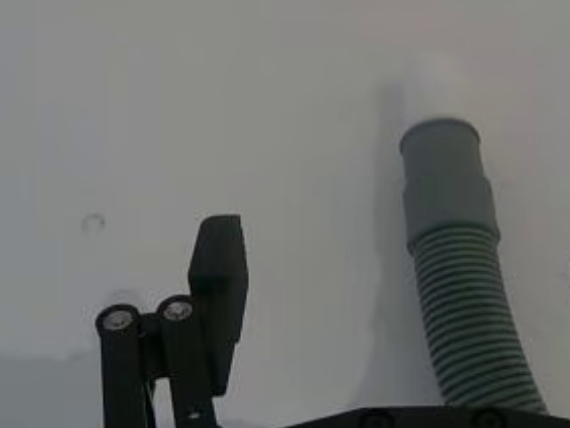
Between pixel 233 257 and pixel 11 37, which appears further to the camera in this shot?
pixel 11 37

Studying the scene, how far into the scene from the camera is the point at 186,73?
0.30 m

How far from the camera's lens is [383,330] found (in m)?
0.25

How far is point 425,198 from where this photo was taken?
23.0 cm

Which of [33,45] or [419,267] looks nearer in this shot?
[419,267]

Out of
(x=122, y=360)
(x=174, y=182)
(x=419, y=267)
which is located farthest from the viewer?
(x=174, y=182)

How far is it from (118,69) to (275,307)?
0.372 feet

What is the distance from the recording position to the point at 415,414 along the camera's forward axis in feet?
0.38

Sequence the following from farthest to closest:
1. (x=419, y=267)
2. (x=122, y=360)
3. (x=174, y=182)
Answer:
(x=174, y=182) → (x=419, y=267) → (x=122, y=360)

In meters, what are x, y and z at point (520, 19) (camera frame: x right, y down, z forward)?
(0.092, -0.076, 0.298)

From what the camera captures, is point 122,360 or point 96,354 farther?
point 96,354

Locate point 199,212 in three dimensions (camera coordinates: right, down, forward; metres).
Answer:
(-0.028, -0.001, 0.271)

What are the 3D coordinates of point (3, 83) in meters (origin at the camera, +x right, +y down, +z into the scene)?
(-0.103, -0.049, 0.304)

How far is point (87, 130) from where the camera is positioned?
291 millimetres

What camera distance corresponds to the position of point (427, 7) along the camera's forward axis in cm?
30.5

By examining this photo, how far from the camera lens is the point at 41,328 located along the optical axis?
0.26 m

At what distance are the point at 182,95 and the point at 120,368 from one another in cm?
16.5

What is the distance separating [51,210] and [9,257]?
2.0cm

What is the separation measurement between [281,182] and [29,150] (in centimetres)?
9.0

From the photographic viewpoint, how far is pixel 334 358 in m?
0.24

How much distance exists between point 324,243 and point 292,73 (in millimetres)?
71

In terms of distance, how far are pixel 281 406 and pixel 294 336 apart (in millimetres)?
21

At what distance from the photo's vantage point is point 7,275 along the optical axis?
0.27 metres
